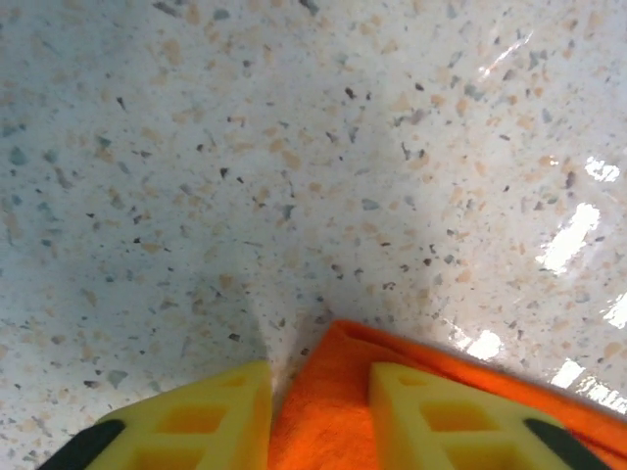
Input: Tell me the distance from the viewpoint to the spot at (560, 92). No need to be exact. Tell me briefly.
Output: The depth of the spot at (560, 92) is 8 centimetres.
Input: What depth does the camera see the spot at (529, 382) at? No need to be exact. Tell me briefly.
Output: The camera depth at the spot at (529, 382) is 9 centimetres.
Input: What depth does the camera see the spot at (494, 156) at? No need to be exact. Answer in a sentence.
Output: The spot at (494, 156) lies at roughly 8 centimetres from the camera.
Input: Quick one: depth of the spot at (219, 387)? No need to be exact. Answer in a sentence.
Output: The camera is separated from the spot at (219, 387) by 8 centimetres.
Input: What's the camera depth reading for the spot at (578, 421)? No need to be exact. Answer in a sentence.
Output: In camera coordinates, the spot at (578, 421) has a depth of 10 centimetres.
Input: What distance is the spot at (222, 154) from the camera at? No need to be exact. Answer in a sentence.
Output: The distance from the camera to the spot at (222, 154) comes out to 8 centimetres.
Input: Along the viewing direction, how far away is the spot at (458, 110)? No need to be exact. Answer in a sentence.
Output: Along the camera's viewing axis, the spot at (458, 110) is 8 centimetres out.
